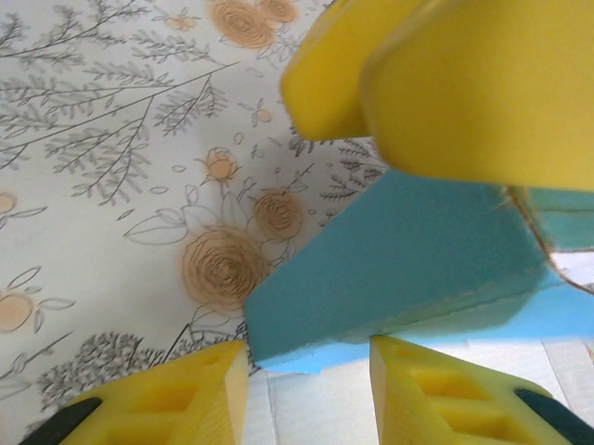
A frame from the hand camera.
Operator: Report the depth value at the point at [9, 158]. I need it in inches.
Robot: About 5.6 in.
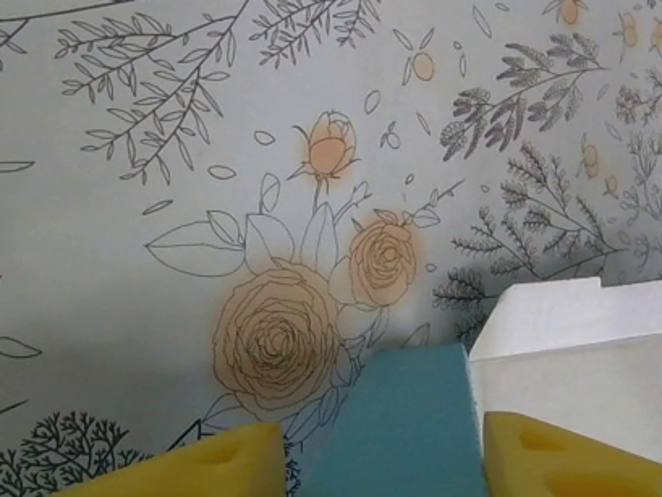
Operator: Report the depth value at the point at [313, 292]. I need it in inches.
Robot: About 7.1 in.
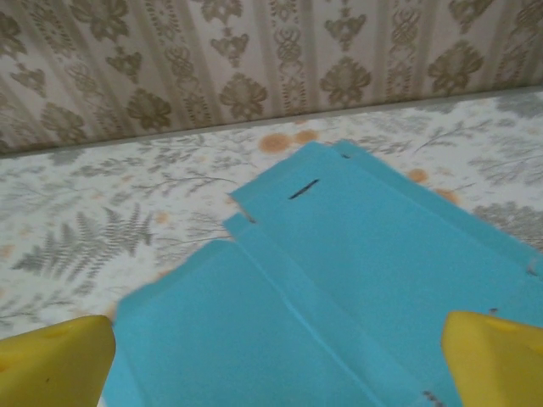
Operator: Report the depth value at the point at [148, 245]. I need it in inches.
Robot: About 13.7 in.
